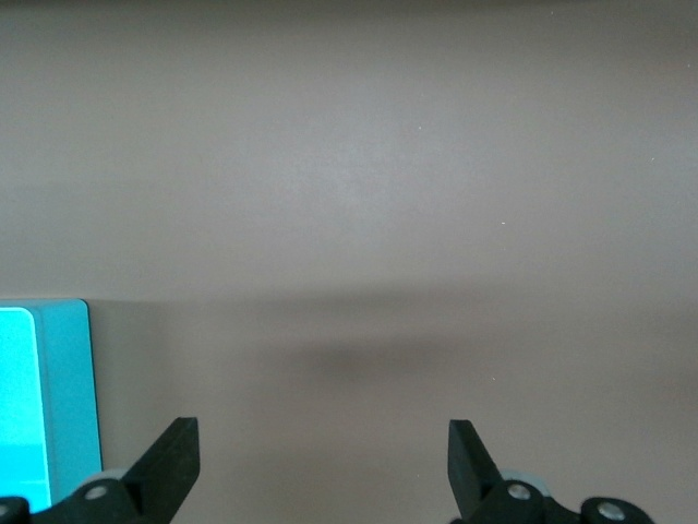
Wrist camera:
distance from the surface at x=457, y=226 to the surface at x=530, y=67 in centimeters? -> 20.5 cm.
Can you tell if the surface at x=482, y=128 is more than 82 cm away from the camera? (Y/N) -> N.
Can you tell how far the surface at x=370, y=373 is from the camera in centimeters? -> 54.2 cm.
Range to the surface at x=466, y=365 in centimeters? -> 53.7 cm.
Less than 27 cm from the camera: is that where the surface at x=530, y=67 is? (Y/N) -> N.
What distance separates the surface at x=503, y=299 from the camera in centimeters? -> 52.7 cm.
